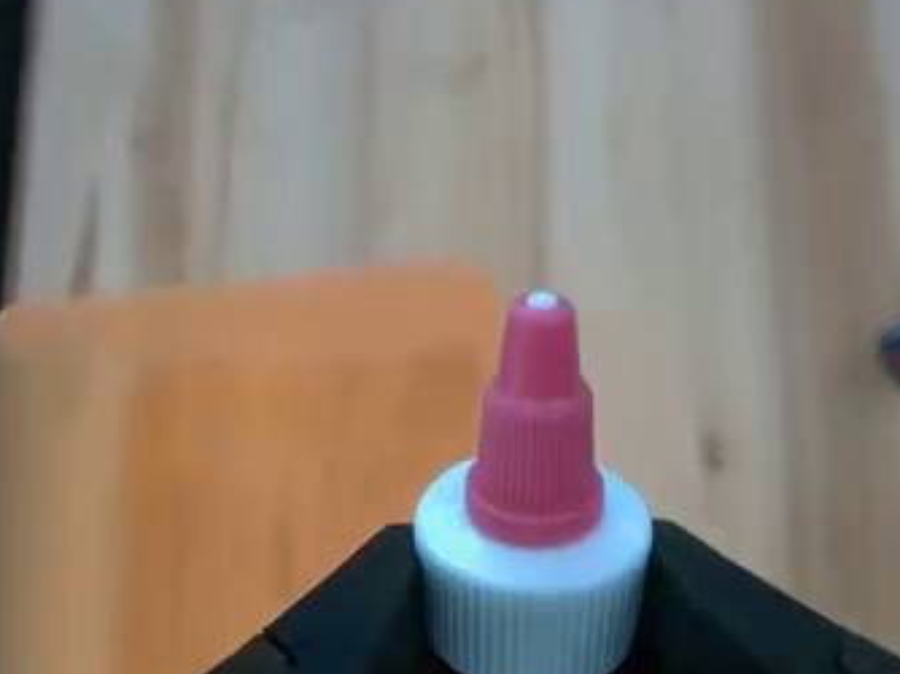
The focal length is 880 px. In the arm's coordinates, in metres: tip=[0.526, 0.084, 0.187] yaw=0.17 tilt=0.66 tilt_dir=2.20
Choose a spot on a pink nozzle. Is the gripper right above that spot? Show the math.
Pink nozzle: at (534, 408)
Where the gripper would land: (536, 568)
Offset right in the picture ≈ 0.006 m
Offset up in the picture ≈ 0.014 m
Picture right, in the arm's axes = (cos(yaw), sin(yaw)) = (cos(0.17), sin(0.17)) = (0.986, 0.169)
Picture up, in the arm's axes = (-sin(yaw), cos(yaw)) = (-0.169, 0.986)
Move = offset right × picture right + offset up × picture up = 0.006 × (0.986, 0.169) + 0.014 × (-0.169, 0.986) = (0.004, 0.015) m
New position = tip + move = (0.526, 0.084) + (0.004, 0.015) = (0.530, 0.099) m
Length of the move = √(0.004² + 0.015²) = 0.016 m
Lined up (within 0.02 m)? 0.016 < 0.02, so yes
